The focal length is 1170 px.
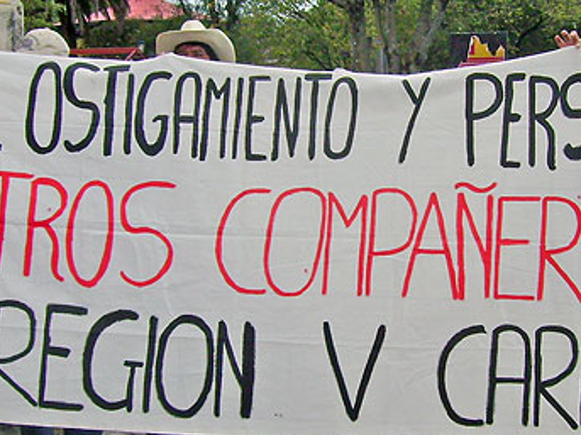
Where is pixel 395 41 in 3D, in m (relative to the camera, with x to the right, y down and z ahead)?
(1.58, -2.65, 17.51)

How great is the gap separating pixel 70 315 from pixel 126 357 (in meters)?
0.24

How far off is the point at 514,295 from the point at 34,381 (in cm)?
166

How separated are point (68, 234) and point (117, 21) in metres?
30.6

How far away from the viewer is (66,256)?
13.5 ft

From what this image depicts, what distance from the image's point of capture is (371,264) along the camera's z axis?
400cm

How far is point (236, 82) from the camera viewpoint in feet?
13.5

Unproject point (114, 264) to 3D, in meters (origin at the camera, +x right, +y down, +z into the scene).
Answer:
(-0.60, 0.16, 4.09)

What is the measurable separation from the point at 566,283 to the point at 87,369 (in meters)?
1.66

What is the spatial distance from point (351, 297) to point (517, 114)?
0.85 meters

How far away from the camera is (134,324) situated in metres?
4.06

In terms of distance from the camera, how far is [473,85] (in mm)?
4017

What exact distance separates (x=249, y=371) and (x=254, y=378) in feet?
0.09

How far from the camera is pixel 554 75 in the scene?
398cm

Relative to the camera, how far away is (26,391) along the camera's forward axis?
4.07 m

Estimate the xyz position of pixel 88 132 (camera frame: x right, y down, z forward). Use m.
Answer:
(-0.69, -0.29, 4.13)

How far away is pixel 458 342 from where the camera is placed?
12.9 ft

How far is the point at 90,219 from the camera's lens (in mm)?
4105
